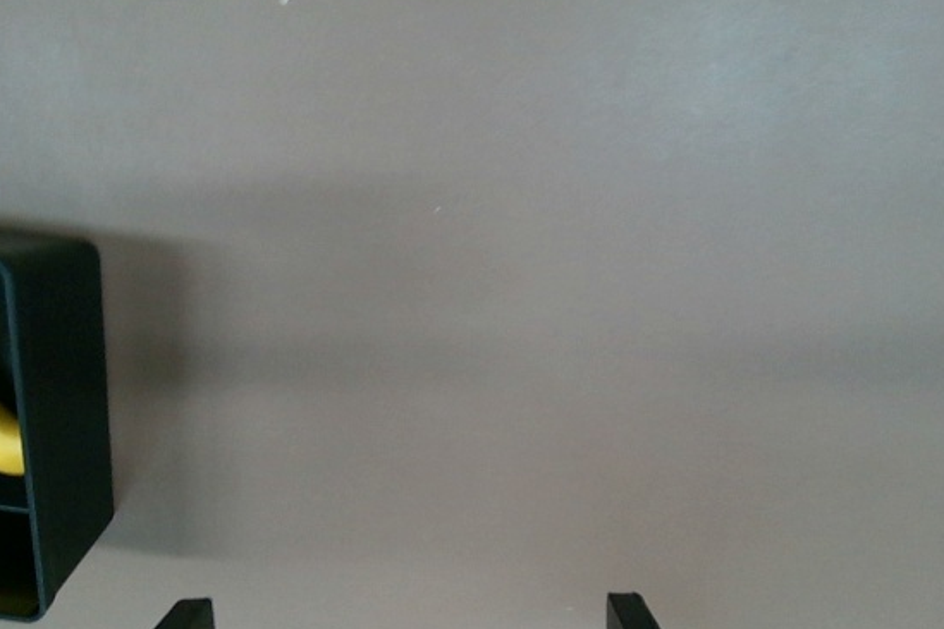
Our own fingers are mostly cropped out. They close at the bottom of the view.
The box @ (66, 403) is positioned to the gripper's left.
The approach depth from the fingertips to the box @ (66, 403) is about 0.259 meters.
